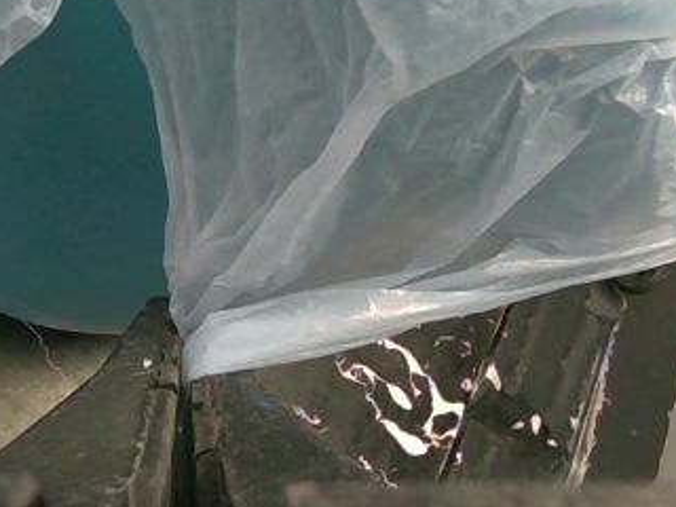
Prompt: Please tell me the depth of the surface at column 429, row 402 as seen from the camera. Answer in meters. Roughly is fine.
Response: About 0.43 meters.

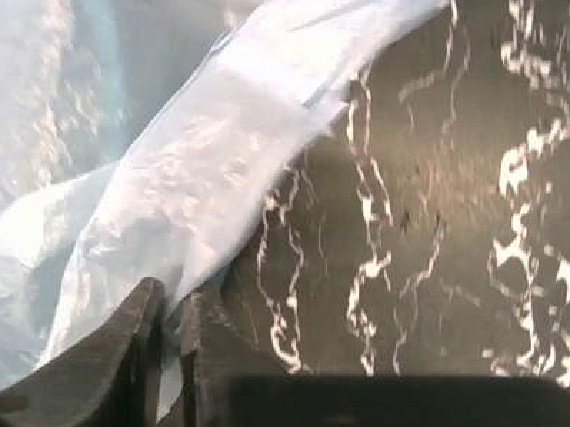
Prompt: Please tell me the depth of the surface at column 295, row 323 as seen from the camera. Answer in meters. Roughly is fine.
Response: About 0.42 meters.

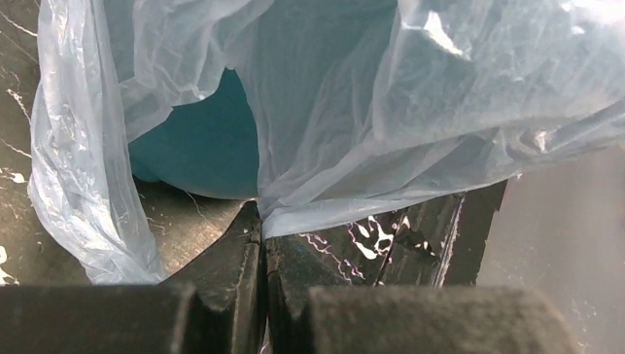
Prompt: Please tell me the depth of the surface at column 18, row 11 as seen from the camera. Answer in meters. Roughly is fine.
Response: About 0.27 meters.

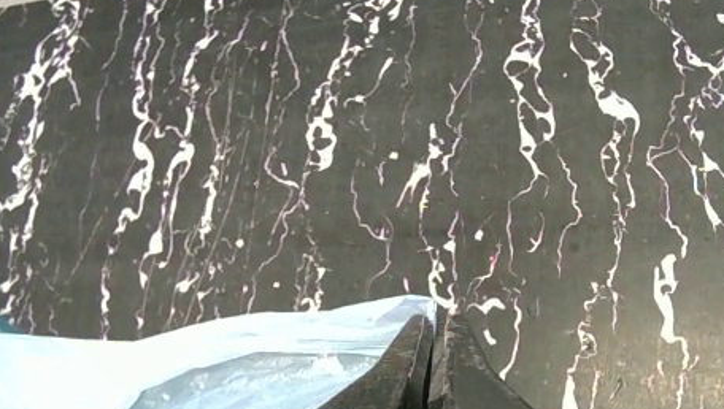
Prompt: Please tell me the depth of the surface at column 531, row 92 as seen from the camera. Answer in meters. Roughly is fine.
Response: About 0.46 meters.

